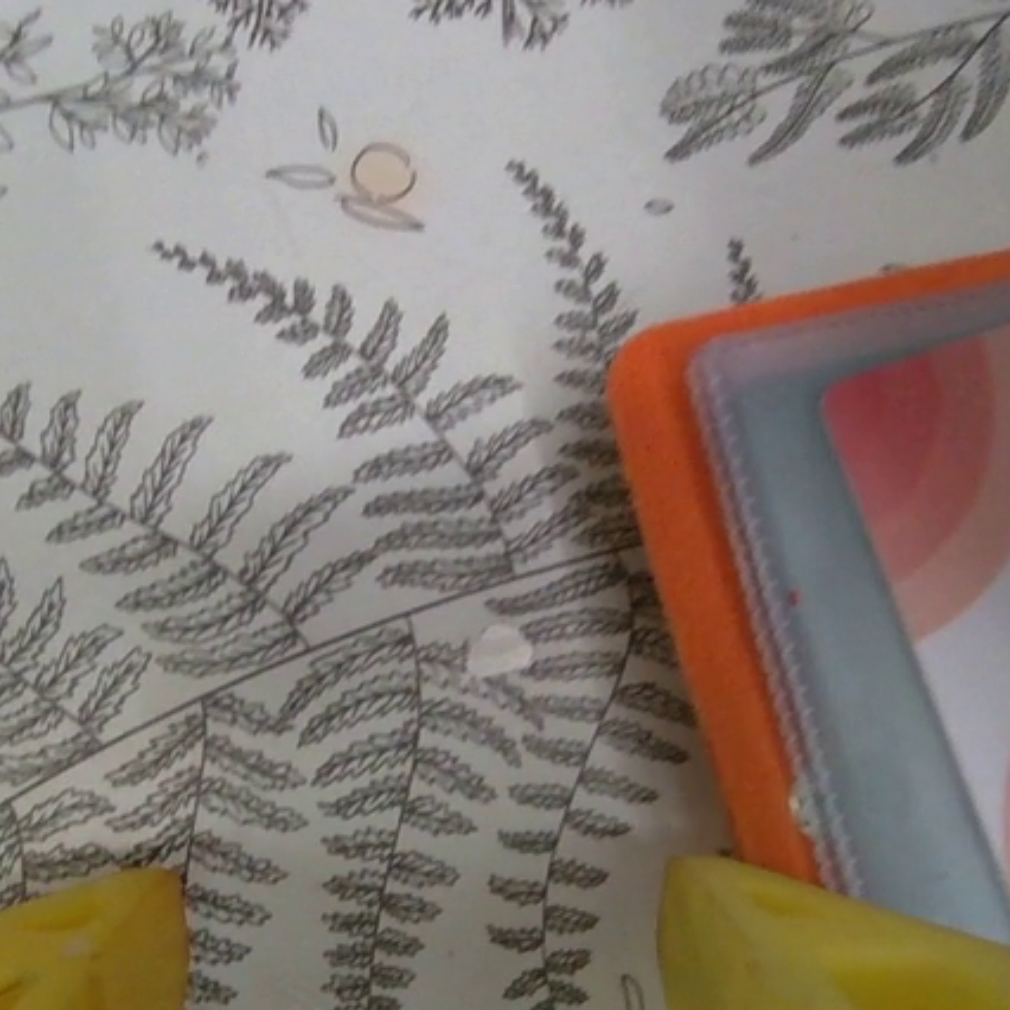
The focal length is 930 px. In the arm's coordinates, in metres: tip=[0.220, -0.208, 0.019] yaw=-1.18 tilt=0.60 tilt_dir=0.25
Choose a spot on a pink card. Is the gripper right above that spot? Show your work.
Pink card: at (996, 451)
Where the gripper would land: (417, 893)
Error right in the image ≈ 0.059 m
Error up in the image ≈ 0.045 m
Image right, in the arm's axes = (cos(yaw), sin(yaw)) = (cos(-1.18), sin(-1.18)) = (0.381, -0.925)
Image up, in the arm's axes = (-sin(yaw), cos(yaw)) = (0.925, 0.381)
Move = error right × image right + error up × image up = 0.059 × (0.381, -0.925) + 0.045 × (0.925, 0.381) = (0.064, -0.037) m
Goal = tip + move = (0.220, -0.208) + (0.064, -0.037) = (0.284, -0.245) m
Length of the move = √(0.064² + (-0.037)²) = 0.074 m
Lined up (within 0.02 m)? 0.074 ≥ 0.02, so no
